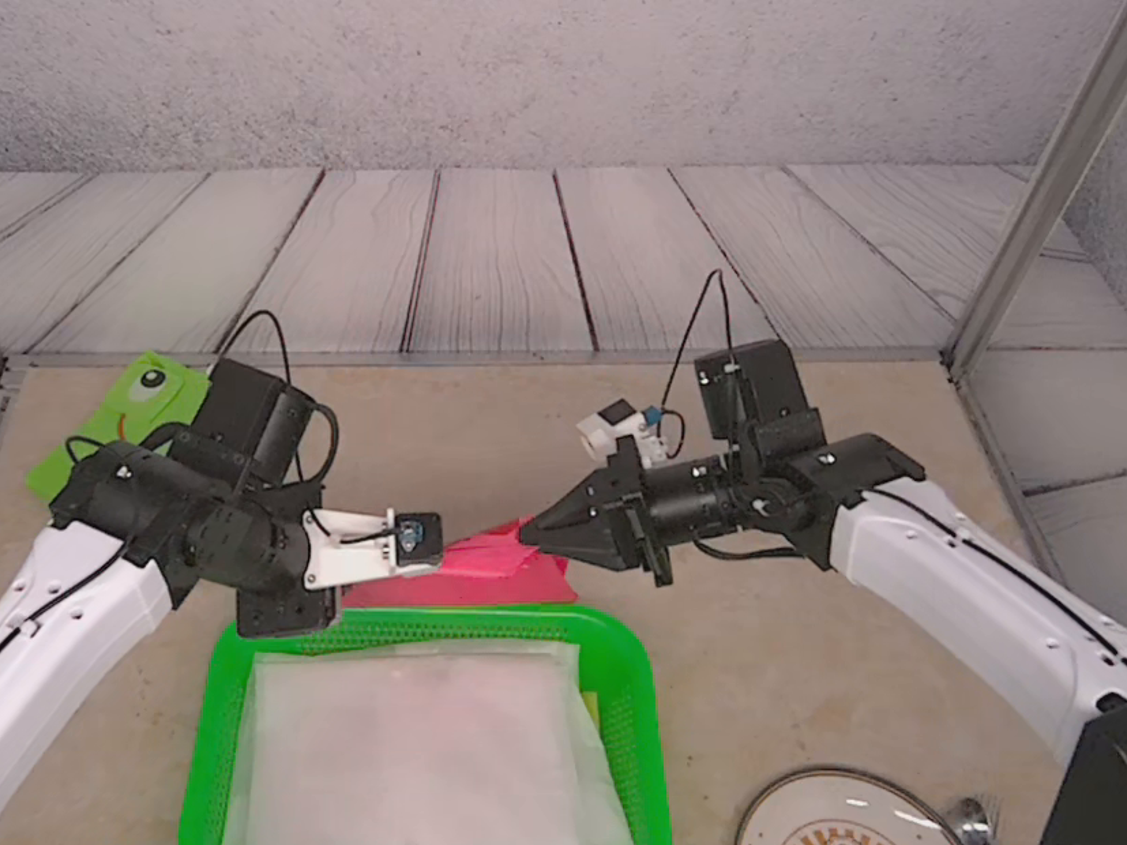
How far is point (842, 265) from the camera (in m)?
1.183
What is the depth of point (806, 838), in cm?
86.4
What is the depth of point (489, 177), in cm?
108.8
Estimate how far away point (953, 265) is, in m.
1.182
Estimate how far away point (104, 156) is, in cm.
106.6
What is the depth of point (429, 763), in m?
0.842
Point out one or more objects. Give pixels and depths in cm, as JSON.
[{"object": "round patterned plate", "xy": [807, 832], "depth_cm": 86.5}]
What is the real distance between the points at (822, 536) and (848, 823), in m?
0.387
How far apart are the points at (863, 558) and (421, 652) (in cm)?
41.7
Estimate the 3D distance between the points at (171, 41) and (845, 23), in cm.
63.4
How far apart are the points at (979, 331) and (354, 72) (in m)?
0.786
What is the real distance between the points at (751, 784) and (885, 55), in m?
0.690
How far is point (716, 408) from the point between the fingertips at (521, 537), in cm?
17.3
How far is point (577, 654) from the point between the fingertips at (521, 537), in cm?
17.8
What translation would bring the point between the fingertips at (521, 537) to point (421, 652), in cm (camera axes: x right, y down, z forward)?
-7.4, 11.3, 12.9
